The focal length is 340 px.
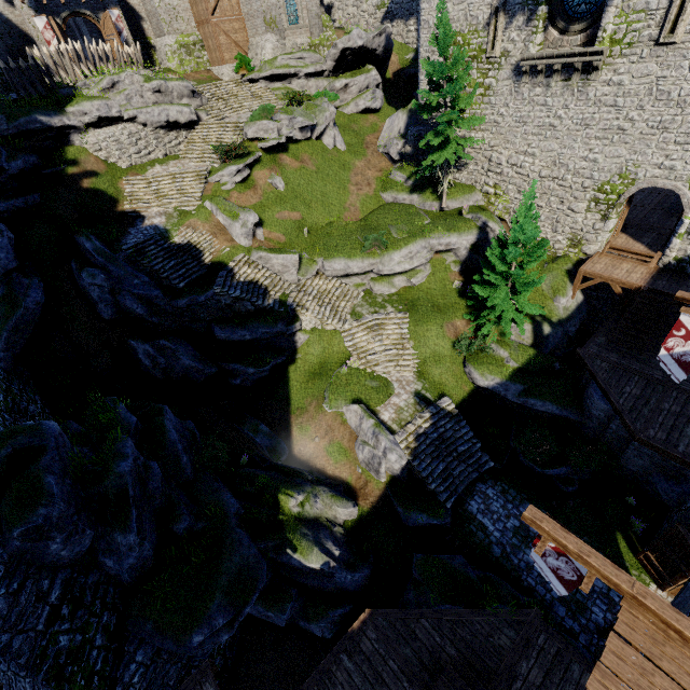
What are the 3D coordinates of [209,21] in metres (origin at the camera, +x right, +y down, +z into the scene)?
(-11.06, -26.48, 28.20)

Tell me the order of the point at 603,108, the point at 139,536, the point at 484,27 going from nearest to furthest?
the point at 139,536 → the point at 603,108 → the point at 484,27

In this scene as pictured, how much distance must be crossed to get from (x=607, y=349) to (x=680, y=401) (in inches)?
149

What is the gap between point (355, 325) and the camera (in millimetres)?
21281

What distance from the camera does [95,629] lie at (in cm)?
998

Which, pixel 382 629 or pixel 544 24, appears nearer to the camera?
pixel 382 629

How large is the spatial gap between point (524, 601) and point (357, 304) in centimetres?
1686

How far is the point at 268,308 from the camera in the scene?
2038 centimetres

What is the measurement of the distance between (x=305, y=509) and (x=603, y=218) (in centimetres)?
2342

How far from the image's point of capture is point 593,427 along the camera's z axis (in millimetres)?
17312

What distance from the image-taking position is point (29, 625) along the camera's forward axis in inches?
340

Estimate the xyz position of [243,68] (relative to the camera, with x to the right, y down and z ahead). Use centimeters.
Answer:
(-870, -2361, 2945)

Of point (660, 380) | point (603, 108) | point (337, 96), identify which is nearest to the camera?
point (660, 380)

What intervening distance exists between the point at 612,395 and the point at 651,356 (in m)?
3.80

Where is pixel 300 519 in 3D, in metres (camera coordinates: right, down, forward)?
(-1.95, 7.60, 15.06)

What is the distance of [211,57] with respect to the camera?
101 feet

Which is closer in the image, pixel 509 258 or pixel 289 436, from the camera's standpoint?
pixel 509 258

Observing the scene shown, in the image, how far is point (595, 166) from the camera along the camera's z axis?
64.5 feet

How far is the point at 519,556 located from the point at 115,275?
23.8 metres

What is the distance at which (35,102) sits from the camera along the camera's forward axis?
20.3 meters

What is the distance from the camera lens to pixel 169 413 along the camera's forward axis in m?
16.3

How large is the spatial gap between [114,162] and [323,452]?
77.8 ft

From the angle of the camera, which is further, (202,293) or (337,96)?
(337,96)
